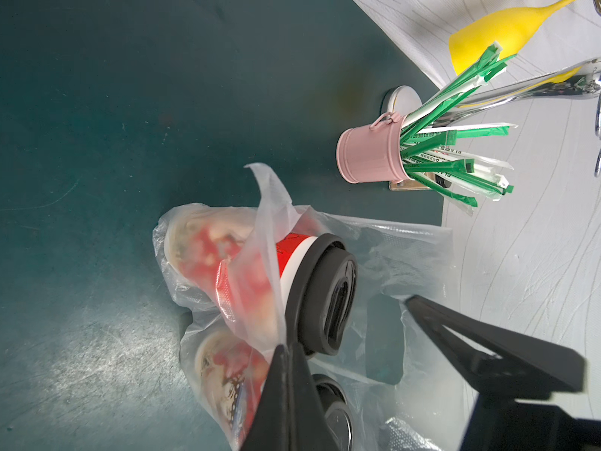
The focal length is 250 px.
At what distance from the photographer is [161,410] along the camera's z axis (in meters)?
0.277

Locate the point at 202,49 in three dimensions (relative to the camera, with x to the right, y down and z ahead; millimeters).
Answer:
(-112, -187, 276)

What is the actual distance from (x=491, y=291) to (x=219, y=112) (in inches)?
28.41

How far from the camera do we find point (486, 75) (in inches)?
11.76

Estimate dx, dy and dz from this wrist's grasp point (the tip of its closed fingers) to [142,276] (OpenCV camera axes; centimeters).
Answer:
(-16.0, 0.2, 16.0)

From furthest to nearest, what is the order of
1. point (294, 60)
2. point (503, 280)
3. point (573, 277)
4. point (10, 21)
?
point (503, 280), point (573, 277), point (294, 60), point (10, 21)

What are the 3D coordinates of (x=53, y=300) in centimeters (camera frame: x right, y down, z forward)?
(-21.9, 6.2, 21.3)

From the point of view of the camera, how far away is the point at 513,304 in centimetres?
61.5

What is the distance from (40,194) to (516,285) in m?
0.843

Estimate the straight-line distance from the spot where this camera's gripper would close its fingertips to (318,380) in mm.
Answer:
119

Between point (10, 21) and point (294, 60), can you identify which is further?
point (294, 60)

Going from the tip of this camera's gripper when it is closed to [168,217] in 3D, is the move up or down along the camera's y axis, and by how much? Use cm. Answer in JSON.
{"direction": "up", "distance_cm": 5.6}

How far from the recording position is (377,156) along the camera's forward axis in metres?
0.376

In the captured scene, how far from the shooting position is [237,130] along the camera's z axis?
1.020 ft

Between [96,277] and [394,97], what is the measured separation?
54.7 centimetres

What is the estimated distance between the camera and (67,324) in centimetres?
22.0

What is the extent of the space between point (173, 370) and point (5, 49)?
31.5cm

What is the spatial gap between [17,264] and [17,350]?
6.8 cm

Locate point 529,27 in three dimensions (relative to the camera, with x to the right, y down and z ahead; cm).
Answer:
(29.6, -24.1, 33.7)

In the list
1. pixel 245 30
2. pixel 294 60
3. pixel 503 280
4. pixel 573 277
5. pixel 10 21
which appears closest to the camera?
pixel 10 21

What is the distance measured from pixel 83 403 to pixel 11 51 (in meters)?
0.293

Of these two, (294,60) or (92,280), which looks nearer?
(92,280)

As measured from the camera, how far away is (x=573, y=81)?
0.332 meters

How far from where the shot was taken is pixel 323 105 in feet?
1.314

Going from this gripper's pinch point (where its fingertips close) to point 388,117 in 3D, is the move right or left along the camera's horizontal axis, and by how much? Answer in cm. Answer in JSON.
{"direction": "right", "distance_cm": 13.5}

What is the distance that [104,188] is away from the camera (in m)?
0.230
